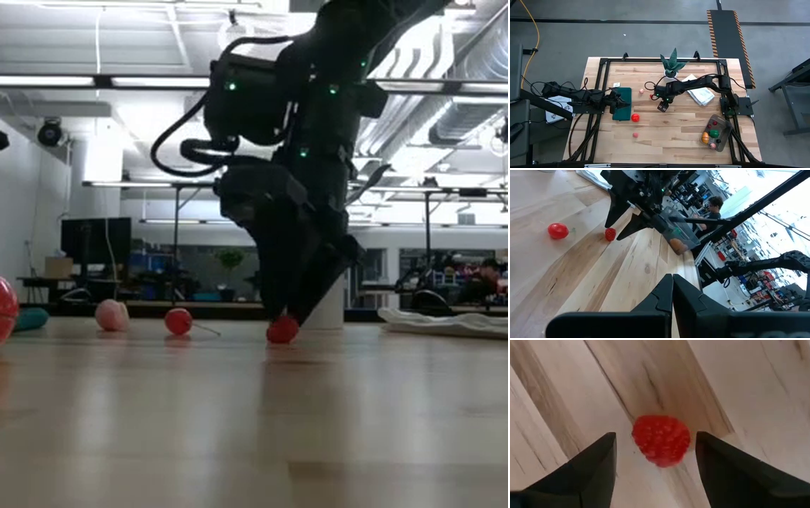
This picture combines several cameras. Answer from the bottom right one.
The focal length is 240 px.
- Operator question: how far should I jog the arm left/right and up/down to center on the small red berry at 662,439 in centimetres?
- Right 0.1 centimetres, then up 0.3 centimetres.
